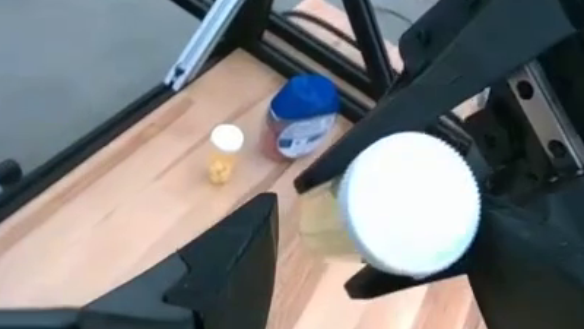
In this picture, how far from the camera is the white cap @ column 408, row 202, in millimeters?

Approx. 88 millimeters.

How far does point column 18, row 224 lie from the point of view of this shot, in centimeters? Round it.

Approx. 39 centimeters.

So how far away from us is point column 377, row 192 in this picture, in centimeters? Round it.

Approx. 9 centimeters.

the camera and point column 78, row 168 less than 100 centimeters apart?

Yes.

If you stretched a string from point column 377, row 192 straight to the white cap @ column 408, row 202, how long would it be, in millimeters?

Approx. 6 millimeters.

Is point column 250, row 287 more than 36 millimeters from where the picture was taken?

Yes.

